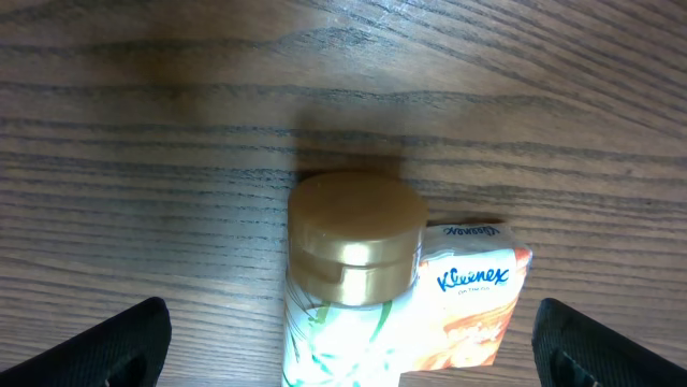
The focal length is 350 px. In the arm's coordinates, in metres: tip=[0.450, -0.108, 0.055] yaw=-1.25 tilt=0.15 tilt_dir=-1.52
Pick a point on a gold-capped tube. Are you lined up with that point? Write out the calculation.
Gold-capped tube: pixel (354, 231)
Where the gripper would land: (335, 282)
Offset right in the picture ≈ 0.006 m
Offset up in the picture ≈ 0.016 m
Picture right, in the arm's axes = (cos(yaw), sin(yaw)) = (cos(-1.25), sin(-1.25)) = (0.315, -0.949)
Picture up, in the arm's axes = (-sin(yaw), cos(yaw)) = (0.949, 0.315)
Move = offset right × picture right + offset up × picture up = 0.006 × (0.315, -0.949) + 0.016 × (0.949, 0.315) = (0.017, -0.001) m
Target = tip + move = (0.450, -0.108) + (0.017, -0.001) = (0.467, -0.109) m
Length of the move = √(0.017² + (-0.001)²) = 0.017 m
Lined up (within 0.02 m)? 0.017 < 0.02, so yes
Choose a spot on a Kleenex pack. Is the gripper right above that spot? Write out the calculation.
Kleenex pack: pixel (467, 301)
Where the gripper would land: (335, 282)
Offset right in the picture ≈ 0.058 m
Offset up in the picture ≈ -0.034 m
Picture right, in the arm's axes = (cos(yaw), sin(yaw)) = (cos(-1.25), sin(-1.25)) = (0.315, -0.949)
Picture up, in the arm's axes = (-sin(yaw), cos(yaw)) = (0.949, 0.315)
Move = offset right × picture right + offset up × picture up = 0.058 × (0.315, -0.949) + (-0.034) × (0.949, 0.315) = (-0.014, -0.066) m
Target = tip + move = (0.450, -0.108) + (-0.014, -0.066) = (0.436, -0.174) m
Length of the move = √((-0.014)² + (-0.066)²) = 0.067 m
Lined up (within 0.02 m)? 0.067 ≥ 0.02, so no
